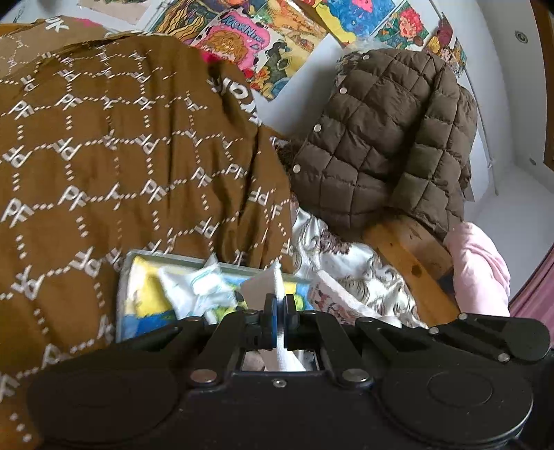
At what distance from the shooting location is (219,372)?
61 millimetres

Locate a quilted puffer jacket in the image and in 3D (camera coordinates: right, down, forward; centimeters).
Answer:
(388, 138), at (29.1, -27.1, 62.4)

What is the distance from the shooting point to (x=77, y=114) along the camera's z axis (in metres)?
0.234

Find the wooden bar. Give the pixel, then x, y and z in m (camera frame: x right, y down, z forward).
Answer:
[409, 253], at (0.322, 0.035, 0.596)

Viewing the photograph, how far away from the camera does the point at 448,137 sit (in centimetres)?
52.4

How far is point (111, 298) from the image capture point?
228 millimetres

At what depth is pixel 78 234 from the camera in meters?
0.210

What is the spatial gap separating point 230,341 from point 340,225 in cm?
64.0

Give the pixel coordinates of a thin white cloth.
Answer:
[278, 277]

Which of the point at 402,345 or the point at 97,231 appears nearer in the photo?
the point at 402,345

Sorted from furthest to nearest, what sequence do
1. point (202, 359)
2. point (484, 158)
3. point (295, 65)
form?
point (484, 158) → point (295, 65) → point (202, 359)

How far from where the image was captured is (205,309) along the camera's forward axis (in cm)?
31.2

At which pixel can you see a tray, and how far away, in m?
(145, 298), 0.279 m

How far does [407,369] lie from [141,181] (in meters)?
0.356

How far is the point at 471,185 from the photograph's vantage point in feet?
4.967

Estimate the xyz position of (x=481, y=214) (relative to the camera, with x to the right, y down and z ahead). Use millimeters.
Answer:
(2330, -283, 2350)

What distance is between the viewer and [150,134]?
0.328 meters

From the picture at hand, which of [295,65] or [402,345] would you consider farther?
[295,65]

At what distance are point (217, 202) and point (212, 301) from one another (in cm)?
15.9

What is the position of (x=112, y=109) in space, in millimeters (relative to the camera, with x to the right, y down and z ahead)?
(-243, -186, 282)

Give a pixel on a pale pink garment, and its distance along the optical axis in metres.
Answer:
(481, 267), 0.445 metres

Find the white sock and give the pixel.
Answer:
(279, 294)

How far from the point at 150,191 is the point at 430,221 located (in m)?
0.562
